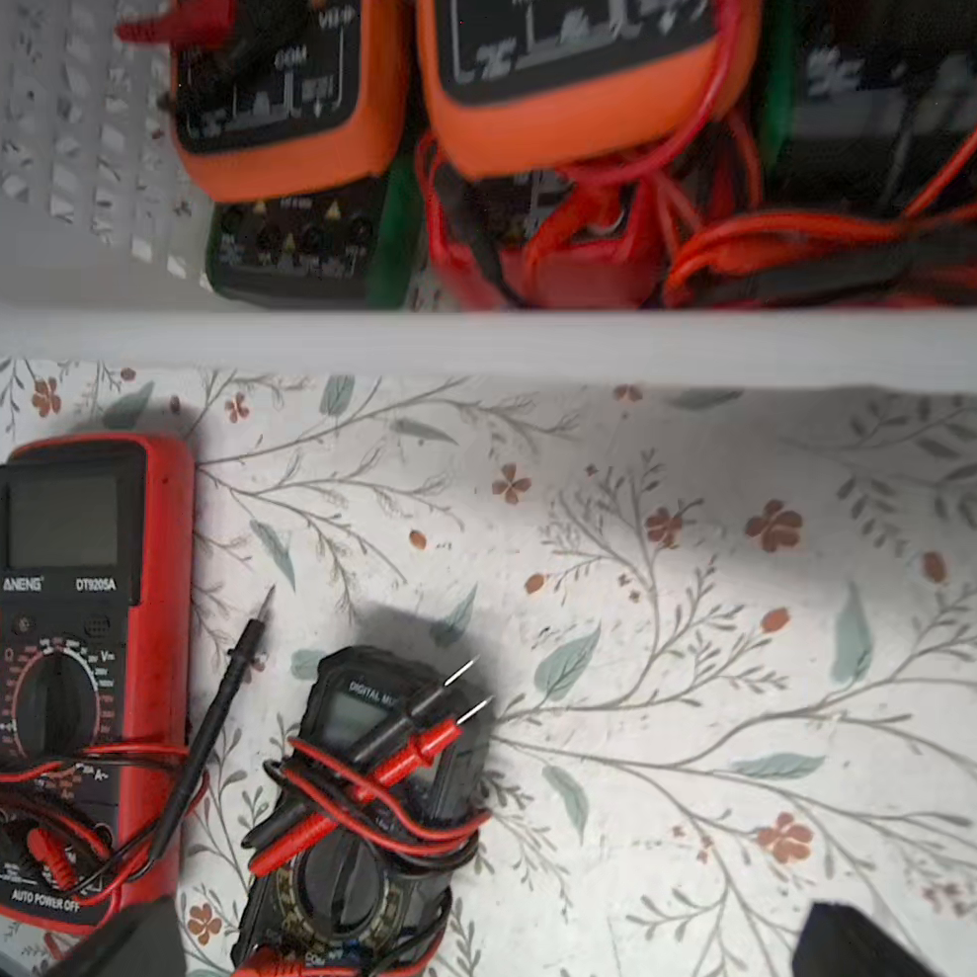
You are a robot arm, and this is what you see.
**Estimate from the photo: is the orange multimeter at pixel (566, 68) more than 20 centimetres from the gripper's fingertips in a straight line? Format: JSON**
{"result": false}

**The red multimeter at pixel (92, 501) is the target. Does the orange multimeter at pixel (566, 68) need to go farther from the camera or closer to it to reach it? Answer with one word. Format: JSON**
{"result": "farther"}

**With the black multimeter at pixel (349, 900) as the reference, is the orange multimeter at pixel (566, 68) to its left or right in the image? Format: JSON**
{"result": "right"}

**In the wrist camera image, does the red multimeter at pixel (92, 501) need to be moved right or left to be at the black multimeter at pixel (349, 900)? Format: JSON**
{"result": "right"}

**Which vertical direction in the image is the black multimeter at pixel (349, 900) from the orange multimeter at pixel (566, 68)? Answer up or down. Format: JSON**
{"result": "down"}

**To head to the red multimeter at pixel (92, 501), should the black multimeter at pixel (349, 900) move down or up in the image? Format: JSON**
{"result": "up"}

